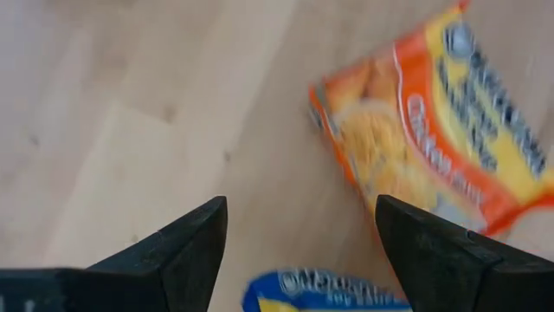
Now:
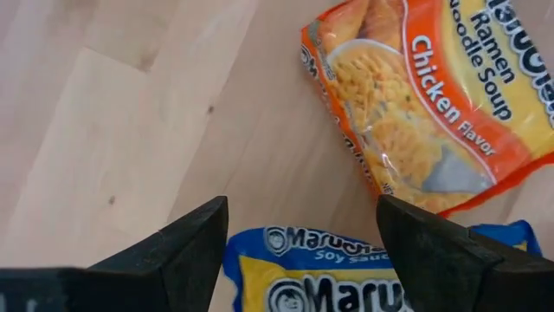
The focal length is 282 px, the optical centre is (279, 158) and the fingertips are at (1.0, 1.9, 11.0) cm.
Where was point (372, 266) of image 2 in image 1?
[377, 309]
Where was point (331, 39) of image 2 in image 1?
[337, 101]
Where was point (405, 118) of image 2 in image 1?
[403, 170]
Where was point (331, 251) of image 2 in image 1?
[340, 295]
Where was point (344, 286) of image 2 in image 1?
out of view
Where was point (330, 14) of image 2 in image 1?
[335, 82]
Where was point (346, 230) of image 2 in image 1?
[352, 269]
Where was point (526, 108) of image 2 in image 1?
[510, 160]
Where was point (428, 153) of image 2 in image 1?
[425, 200]
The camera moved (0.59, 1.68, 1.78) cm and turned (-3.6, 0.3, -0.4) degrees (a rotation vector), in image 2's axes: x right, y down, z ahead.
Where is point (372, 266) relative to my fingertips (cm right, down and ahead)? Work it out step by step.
Match in image 1: (377, 309)
Lens distortion: small, but there's too little parallax to triangulate reliably
Estimated depth ~ 11.3 cm
Right of the camera = (x - centre x) * depth / focal length = (372 - 279) * 11.3 / 282 = 3.7 cm
Down from the camera = (y - centre y) * depth / focal length = (266 - 158) * 11.3 / 282 = 4.3 cm
Offset = (right, down, depth) - fingertips = (3.7, 4.3, 11.3) - (1.0, 1.9, 11.0) = (2.7, 2.4, 0.3) cm
Would closing now pinch that exact spot? no
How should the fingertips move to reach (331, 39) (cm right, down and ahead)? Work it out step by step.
Match in image 1: (337, 101)
Lens distortion: small
Corrected for the turn = (337, 101) rotated by (3.6, -0.3, 0.4) degrees = (337, 83)
Disparity in y = 83 - 39 = 44 px
Pixels from centre = 83 - 158 = -75 px
Depth = (focal length * move down - pixels from centre * move ahead) / disparity = (282 * 1.68 - (-75) * 1.78) / 44 = (473.76 - (-133.5)) / 44 = 607.26 / 44 = 13.8 cm
Right of the camera = (x - centre x) * depth / focal length = (331 - 279) * 13.8 / 282 = 2.5 cm
Down from the camera = (y - centre y) * depth / focal length = (39 - 158) * 13.8 / 282 = -5.8 cm
Offset = (right, down, depth) - fingertips = (2.5, -5.8, 13.8) - (1.0, 1.9, 11.0) = (1.5, -7.7, 2.8) cm
Would closing now pinch that exact spot? no
